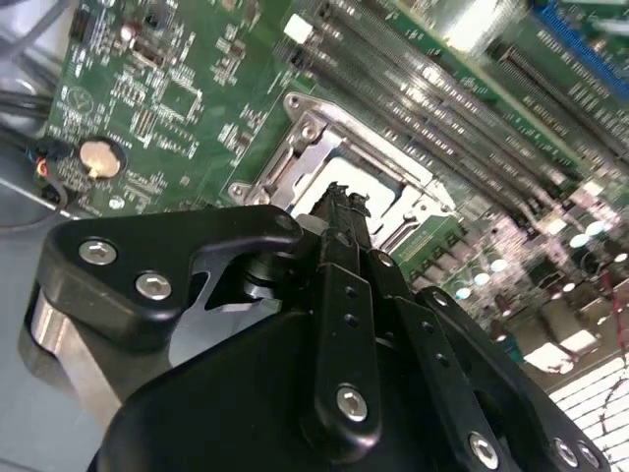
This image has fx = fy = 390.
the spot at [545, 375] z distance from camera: 23.2 cm
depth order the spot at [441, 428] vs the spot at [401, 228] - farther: the spot at [401, 228]
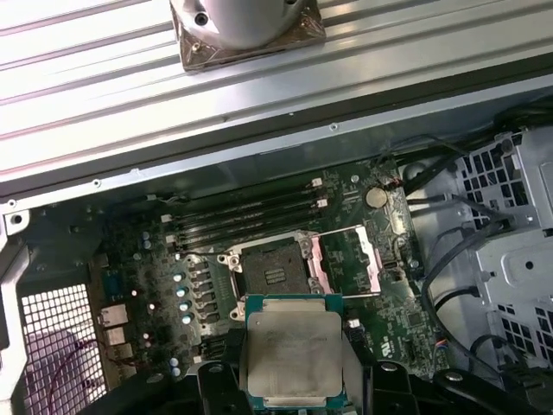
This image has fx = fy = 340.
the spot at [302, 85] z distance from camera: 37.3 cm
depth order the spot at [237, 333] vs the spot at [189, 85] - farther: the spot at [189, 85]
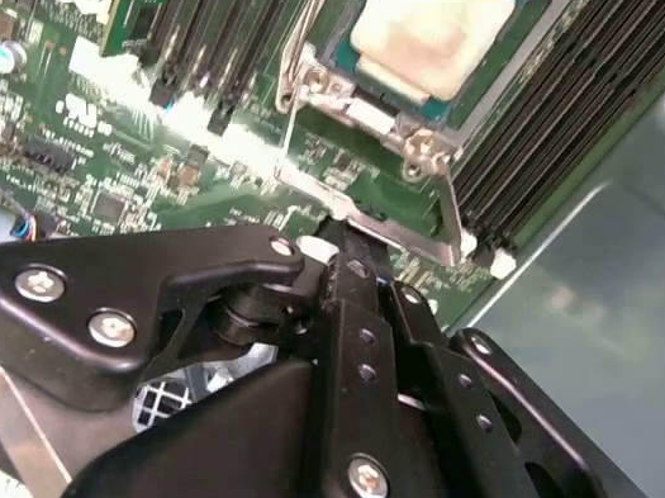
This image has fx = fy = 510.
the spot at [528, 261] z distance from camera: 21.7 cm
